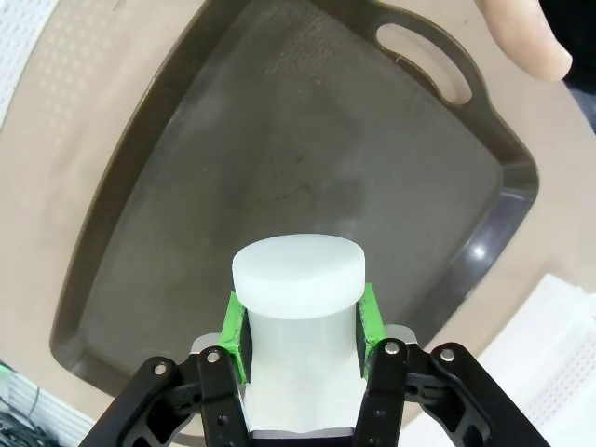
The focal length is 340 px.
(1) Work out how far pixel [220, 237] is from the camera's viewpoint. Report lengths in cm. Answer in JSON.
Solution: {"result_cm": 24.6}
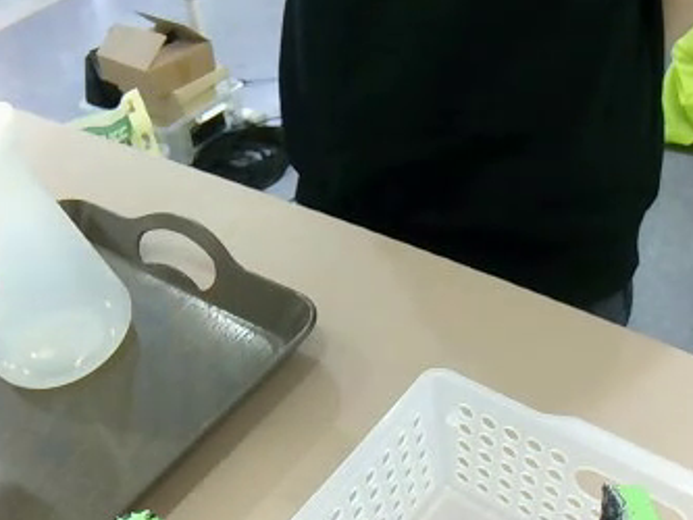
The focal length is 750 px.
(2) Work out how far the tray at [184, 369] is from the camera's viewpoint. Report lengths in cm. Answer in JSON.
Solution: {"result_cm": 45.6}
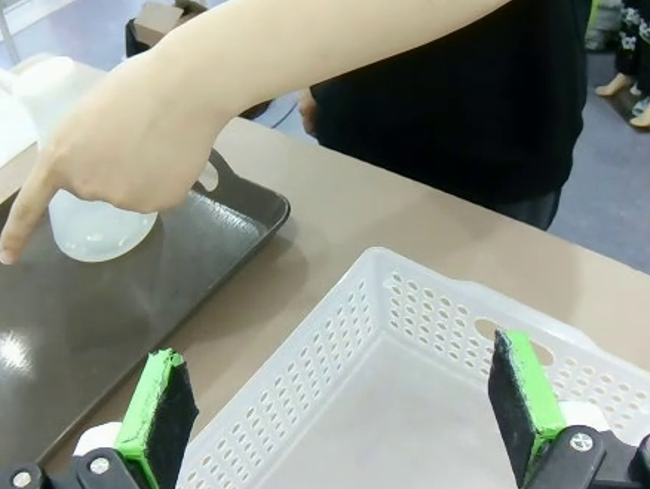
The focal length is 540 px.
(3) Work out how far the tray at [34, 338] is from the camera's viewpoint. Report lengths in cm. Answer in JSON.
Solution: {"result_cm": 40.9}
